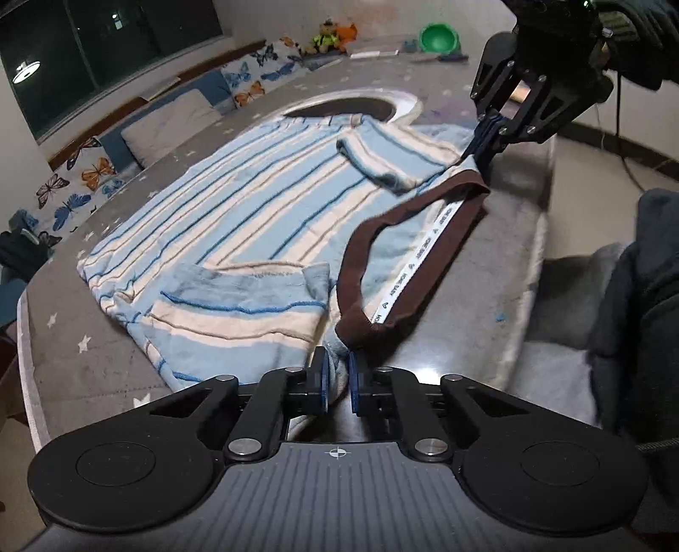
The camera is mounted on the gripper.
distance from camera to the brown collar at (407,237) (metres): 0.22
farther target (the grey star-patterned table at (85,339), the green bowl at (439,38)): green bowl
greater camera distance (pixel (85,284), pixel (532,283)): pixel (85,284)
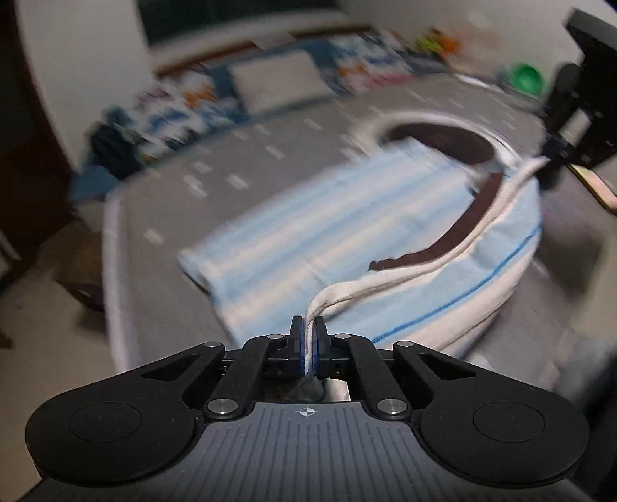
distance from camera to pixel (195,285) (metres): 0.30
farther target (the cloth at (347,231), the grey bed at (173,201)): grey bed
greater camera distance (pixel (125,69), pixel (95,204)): pixel (125,69)
